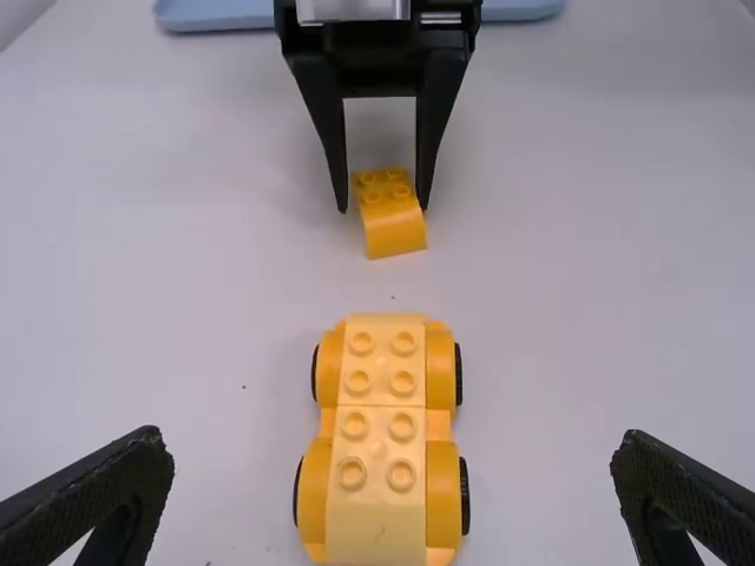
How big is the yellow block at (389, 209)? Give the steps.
True size ≈ 5.0 cm
Edges: (381, 170), (399, 253)
Apparent size = √((399 - 381)² + (253 - 170)²) = 85 px
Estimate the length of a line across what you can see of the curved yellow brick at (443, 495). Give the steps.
True size ≈ 1.1 cm
Edges: (426, 495), (460, 495)
Apparent size = 460 - 426 = 34 px
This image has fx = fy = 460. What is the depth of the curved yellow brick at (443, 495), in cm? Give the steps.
Depth = focal length × true size / apparent size = 460 × 1.1 / 34 = 14.9 cm
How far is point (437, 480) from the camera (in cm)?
15.1
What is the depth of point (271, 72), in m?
0.374
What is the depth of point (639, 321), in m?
0.219
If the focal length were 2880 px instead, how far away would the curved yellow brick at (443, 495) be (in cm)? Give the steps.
Depth = focal length × true size / apparent size = 2880 × 1.1 / 34 = 93.2 cm
